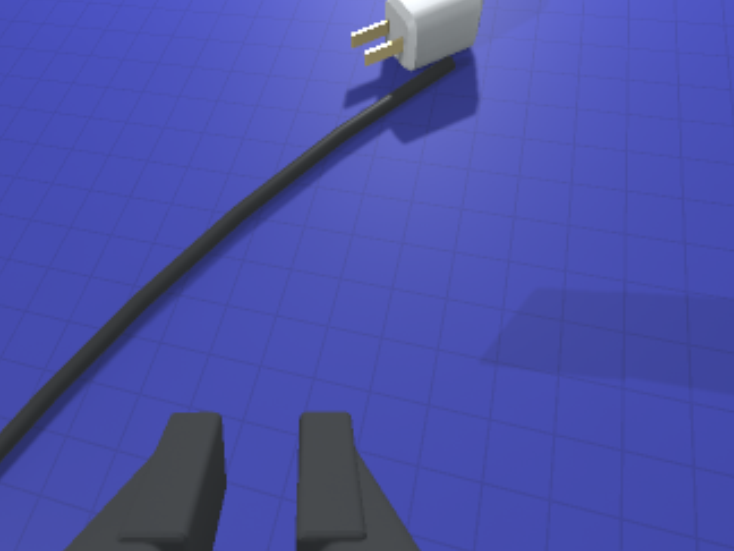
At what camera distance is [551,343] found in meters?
0.174

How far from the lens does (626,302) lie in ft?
0.593

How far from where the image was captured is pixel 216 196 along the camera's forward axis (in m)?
0.203

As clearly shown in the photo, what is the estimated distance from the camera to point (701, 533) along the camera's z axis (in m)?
0.149

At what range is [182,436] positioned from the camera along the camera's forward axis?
0.299 feet

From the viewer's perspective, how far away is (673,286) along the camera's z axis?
183mm

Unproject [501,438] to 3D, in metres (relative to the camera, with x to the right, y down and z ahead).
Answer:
(0.040, 0.050, 0.161)

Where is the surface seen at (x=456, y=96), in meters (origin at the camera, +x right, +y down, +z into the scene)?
(0.036, -0.076, 0.224)

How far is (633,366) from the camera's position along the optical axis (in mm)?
171

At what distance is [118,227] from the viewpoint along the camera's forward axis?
197 millimetres

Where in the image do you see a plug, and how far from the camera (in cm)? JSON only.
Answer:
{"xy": [427, 21], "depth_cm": 21.0}
